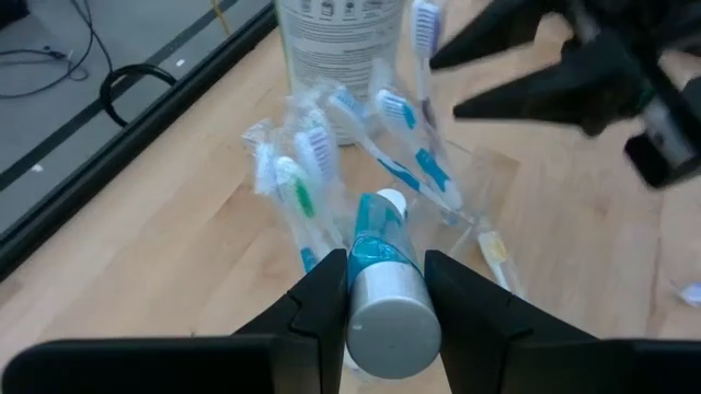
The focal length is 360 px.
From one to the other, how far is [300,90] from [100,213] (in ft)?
0.70

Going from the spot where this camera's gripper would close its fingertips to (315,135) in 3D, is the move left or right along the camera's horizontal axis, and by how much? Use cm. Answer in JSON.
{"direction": "left", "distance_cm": 2.7}

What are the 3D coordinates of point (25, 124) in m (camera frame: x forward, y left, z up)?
(1.431, 1.335, 0.311)

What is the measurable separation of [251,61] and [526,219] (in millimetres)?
348

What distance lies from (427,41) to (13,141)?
1834mm

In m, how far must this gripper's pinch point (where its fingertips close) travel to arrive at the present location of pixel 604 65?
0.14

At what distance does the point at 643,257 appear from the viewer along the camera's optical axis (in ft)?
1.02

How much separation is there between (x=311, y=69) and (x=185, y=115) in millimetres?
176

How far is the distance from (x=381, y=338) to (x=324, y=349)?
1.7 cm

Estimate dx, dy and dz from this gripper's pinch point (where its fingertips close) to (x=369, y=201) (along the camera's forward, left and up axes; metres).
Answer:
(0.031, 0.004, 0.018)

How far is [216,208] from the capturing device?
0.33 metres

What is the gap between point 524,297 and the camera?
291 millimetres

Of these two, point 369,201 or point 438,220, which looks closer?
point 369,201

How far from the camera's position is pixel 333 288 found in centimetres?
7.8

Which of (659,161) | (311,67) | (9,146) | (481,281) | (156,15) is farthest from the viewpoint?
(156,15)

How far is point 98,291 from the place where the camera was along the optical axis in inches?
11.29

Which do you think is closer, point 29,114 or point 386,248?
point 386,248

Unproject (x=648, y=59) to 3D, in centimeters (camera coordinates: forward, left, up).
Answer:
(15.4, -12.9, 6.2)

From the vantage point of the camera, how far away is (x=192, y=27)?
174.2cm

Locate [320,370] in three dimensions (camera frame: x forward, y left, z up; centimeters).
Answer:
(6.3, 0.6, -3.0)

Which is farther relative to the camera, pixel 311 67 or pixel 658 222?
pixel 658 222

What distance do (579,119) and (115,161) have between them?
1.237 ft

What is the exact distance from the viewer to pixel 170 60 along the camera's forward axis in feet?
5.33

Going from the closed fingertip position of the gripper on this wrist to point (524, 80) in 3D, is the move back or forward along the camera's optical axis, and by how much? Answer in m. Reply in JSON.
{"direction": "forward", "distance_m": 0.061}

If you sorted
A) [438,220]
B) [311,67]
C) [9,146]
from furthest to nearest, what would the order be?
[9,146]
[438,220]
[311,67]

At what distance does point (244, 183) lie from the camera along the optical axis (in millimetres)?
339

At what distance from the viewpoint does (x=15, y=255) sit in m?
0.29
